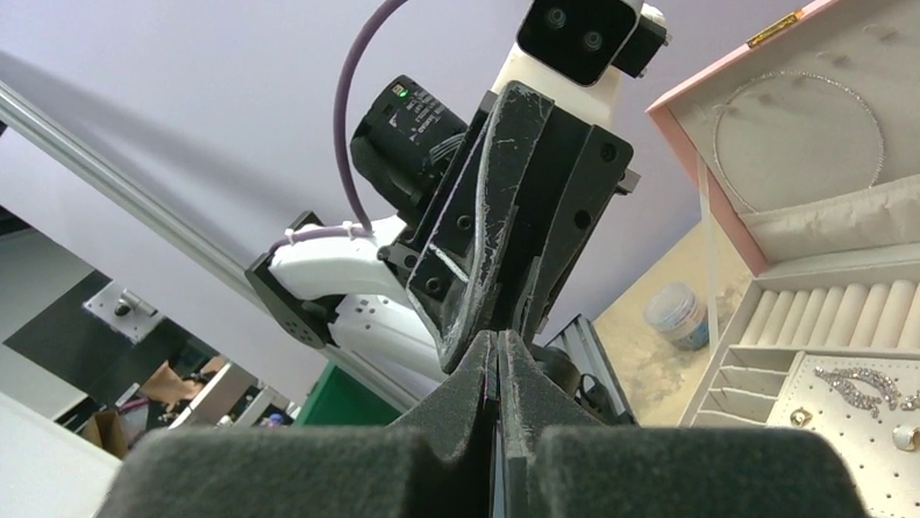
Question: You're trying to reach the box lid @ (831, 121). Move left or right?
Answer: To line up with the box lid @ (831, 121), the gripper must shift right.

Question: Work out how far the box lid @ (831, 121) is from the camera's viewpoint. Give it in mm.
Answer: Seen from the camera, the box lid @ (831, 121) lies at a depth of 314 mm.

